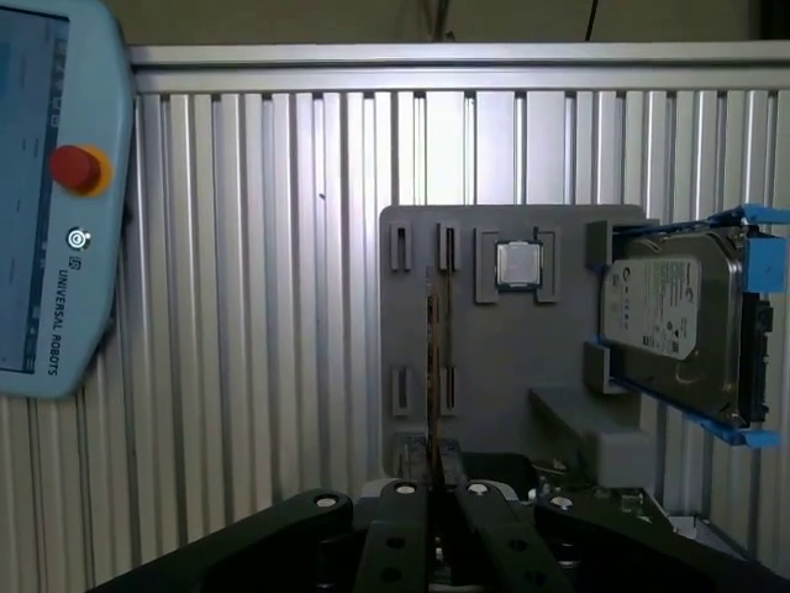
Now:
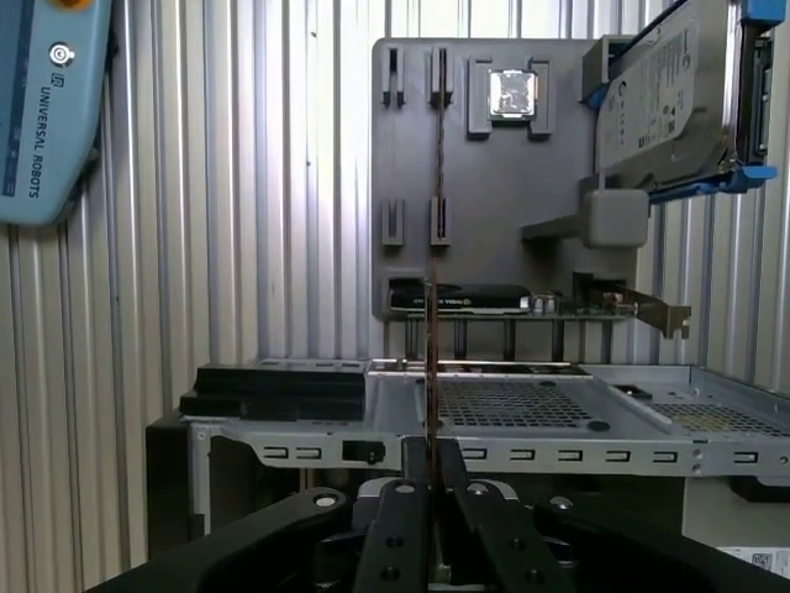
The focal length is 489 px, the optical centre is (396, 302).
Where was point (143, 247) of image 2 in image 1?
[158, 408]
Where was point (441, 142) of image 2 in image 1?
[449, 310]
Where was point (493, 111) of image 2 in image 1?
[499, 281]
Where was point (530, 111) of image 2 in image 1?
[536, 281]
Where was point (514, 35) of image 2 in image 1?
[519, 200]
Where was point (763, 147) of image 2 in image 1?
[765, 404]
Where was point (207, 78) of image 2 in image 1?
[219, 245]
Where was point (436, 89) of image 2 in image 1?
[443, 261]
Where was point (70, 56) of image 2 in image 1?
[87, 239]
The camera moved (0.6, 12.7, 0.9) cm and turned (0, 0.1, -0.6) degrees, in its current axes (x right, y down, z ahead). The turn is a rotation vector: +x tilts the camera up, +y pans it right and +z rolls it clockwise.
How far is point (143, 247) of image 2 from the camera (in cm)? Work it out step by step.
In image 1: (158, 408)
Lens distortion: small
Without the rotation = (158, 408) rotated by (0, -0.1, 0.6) degrees = (156, 406)
Parallax in y = 406 − 247 = 159 px
Pixels from centre = 406 − 302 = 104 px
Depth = (focal length × move down − pixels from centre × move ahead) / parallax = (489 × 12.7 − 104 × 0.9) / 159 = (6210.3 − 93.6) / 159 = 6116.7 / 159 = 38.5 cm
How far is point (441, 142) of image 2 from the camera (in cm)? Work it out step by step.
In image 1: (449, 310)
Lens distortion: small
Without the rotation = (449, 310) rotated by (0, -0.1, 0.6) degrees = (448, 311)
Parallax in y = 311 − 142 = 169 px
Pixels from centre = 311 − 302 = 9 px
Depth = (focal length × move down − pixels from centre × move ahead) / parallax = (489 × 12.7 − 9 × 0.9) / 169 = (6210.3 − 8.1) / 169 = 6202.2 / 169 = 36.7 cm
